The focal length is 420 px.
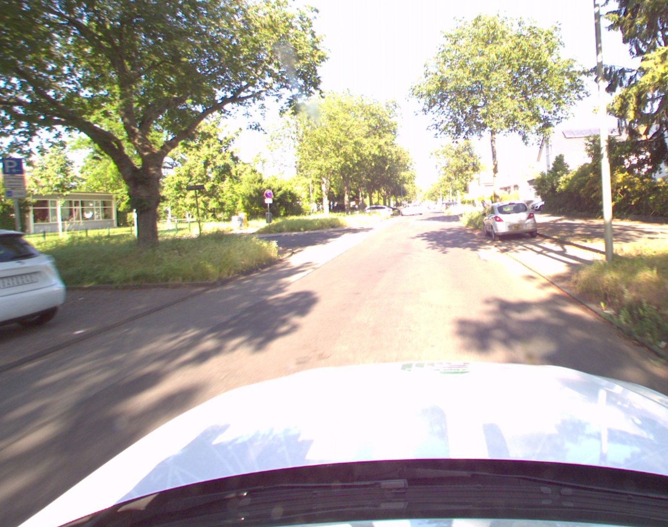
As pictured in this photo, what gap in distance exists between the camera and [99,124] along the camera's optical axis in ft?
43.3

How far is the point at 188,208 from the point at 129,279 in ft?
87.4

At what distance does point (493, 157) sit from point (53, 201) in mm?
47800

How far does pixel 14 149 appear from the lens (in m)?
15.9

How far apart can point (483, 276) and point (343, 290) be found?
2891 millimetres

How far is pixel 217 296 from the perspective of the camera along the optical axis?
29.2 feet

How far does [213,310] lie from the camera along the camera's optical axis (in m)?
7.70

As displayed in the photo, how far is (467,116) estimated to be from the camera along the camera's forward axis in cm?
2209

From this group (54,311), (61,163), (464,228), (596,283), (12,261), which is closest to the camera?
(596,283)

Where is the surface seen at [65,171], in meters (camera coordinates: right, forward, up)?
(-19.03, 35.65, 6.98)

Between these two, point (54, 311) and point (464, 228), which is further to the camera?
point (464, 228)

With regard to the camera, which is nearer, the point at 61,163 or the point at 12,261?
the point at 12,261

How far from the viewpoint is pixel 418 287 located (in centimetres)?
766

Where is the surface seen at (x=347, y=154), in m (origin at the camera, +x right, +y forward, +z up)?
(1.03, 30.39, 7.73)

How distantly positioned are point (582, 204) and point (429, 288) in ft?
68.6

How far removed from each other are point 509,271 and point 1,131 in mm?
15920

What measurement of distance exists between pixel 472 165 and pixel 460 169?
1.44 metres

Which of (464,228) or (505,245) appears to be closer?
(505,245)

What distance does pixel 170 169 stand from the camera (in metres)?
60.7

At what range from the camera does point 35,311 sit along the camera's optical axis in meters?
7.14

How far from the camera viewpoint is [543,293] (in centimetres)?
653

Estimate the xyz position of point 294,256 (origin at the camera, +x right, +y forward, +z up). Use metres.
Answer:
(-1.19, 15.12, 0.27)

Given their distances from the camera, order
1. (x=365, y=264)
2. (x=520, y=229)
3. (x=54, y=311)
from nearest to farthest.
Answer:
(x=54, y=311), (x=365, y=264), (x=520, y=229)
